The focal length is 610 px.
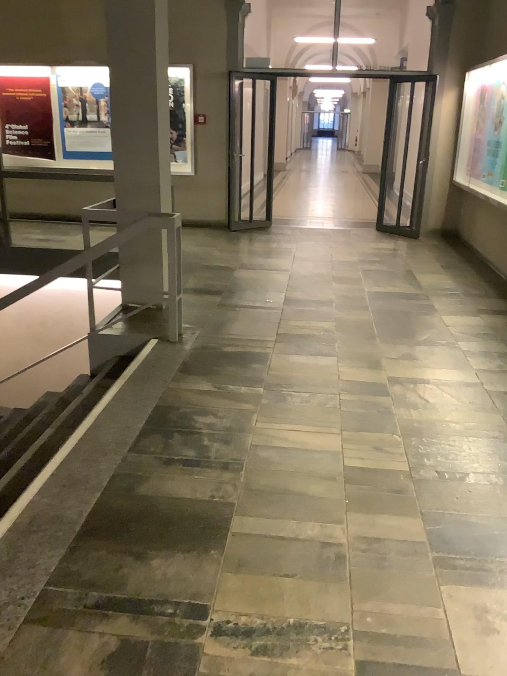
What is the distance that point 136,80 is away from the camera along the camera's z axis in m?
4.67

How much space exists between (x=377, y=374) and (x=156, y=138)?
2535 mm

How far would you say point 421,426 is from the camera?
10.7 feet

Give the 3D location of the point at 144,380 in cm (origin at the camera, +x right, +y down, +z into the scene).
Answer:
(-67, 26, 377)

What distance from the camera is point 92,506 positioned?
98.8 inches

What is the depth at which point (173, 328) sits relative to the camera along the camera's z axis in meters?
4.47

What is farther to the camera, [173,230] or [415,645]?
[173,230]

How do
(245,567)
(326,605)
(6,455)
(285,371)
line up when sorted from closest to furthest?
(326,605)
(245,567)
(6,455)
(285,371)

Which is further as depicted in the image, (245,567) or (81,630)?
(245,567)

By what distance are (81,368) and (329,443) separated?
2.29 m

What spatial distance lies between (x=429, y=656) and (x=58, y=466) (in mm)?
1765

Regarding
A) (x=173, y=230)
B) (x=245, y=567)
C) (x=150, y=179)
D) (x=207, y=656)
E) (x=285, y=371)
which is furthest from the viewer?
(x=150, y=179)

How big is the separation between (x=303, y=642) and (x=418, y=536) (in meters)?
0.73

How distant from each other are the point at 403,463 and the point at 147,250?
2.45 meters

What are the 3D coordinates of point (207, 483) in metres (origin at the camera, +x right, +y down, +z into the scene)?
(-0.20, 0.65, 2.70)

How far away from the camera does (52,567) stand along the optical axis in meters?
2.15

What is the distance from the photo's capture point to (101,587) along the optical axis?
81.7 inches

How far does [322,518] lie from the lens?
97.9 inches

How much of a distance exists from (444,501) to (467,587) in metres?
0.52

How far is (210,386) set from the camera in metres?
3.72

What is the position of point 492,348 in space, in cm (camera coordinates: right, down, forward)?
(174, 8, 443)

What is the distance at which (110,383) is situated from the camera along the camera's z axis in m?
3.89
